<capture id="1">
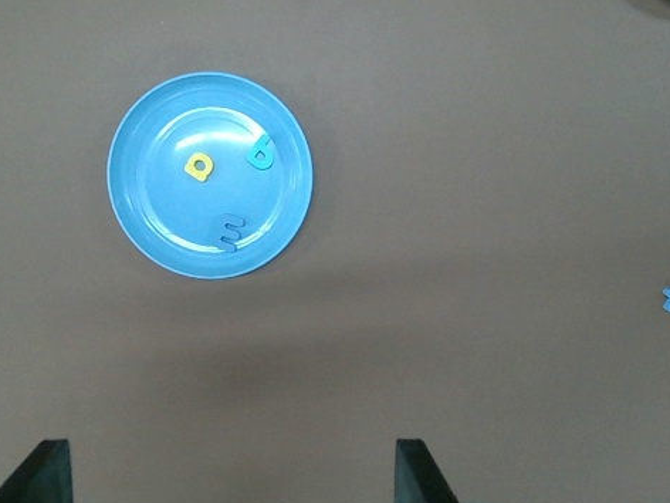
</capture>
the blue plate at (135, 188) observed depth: 54.1 cm
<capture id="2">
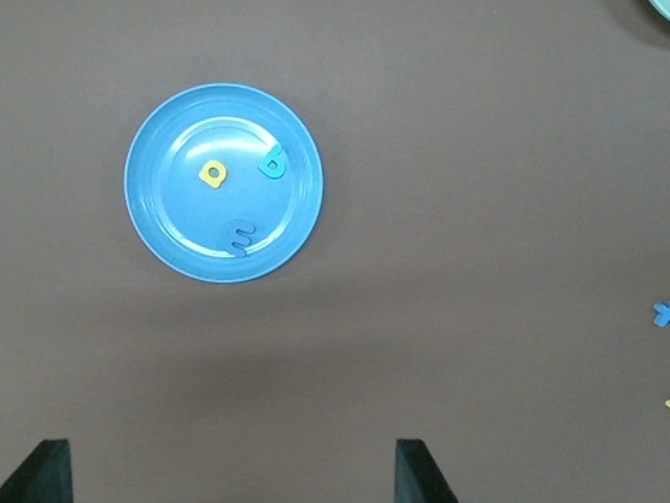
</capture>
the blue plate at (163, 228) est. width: 19.7 cm
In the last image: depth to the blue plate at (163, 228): 56.4 cm
